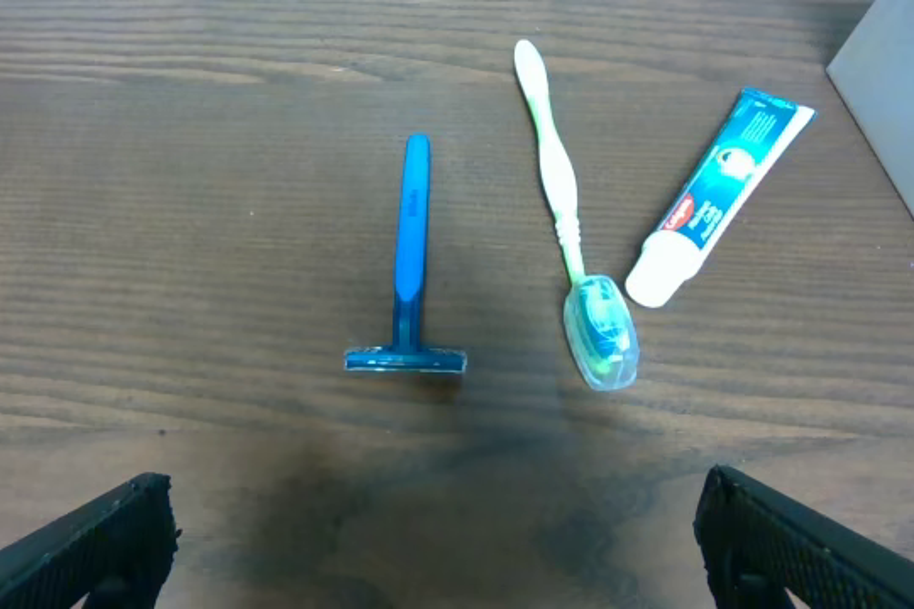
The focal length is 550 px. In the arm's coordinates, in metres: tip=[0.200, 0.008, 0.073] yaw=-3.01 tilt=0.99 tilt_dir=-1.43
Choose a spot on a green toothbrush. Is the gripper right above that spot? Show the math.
Green toothbrush: pixel (601, 337)
Spot straight below the gripper: (421, 557)
Error right in the image: about 0.059 m
Error up in the image: about 0.066 m
Image right, in the arm's axes = (cos(yaw), sin(yaw)) = (cos(-3.01), sin(-3.01)) = (-0.991, -0.131)
Image up, in the arm's axes = (-sin(yaw), cos(yaw)) = (0.131, -0.991)
Move = error right * image right + error up * image up = 0.059 * (-0.991, -0.131) + 0.066 * (0.131, -0.991) = (-0.050, -0.073) m
New position = tip + move = (0.200, 0.008) + (-0.050, -0.073) = (0.150, -0.065) m
Distance to move = sqrt((-0.050)^2 + (-0.073)^2) = 0.088 m
Lined up (within 0.02 m)? 0.088 >= 0.02, so no
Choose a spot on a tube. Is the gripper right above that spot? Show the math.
Tube: pixel (767, 120)
Spot straight below the gripper: (421, 557)
Error right in the image: about 0.150 m
Error up in the image: about 0.175 m
Image right, in the arm's axes = (cos(yaw), sin(yaw)) = (cos(-3.01), sin(-3.01)) = (-0.991, -0.131)
Image up, in the arm's axes = (-sin(yaw), cos(yaw)) = (0.131, -0.991)
Move = error right * image right + error up * image up = 0.150 * (-0.991, -0.131) + 0.175 * (0.131, -0.991) = (-0.126, -0.193) m
New position = tip + move = (0.200, 0.008) + (-0.126, -0.193) = (0.074, -0.185) m
Distance to move = sqrt((-0.126)^2 + (-0.193)^2) = 0.230 m
Lined up (within 0.02 m)? 0.230 >= 0.02, so no
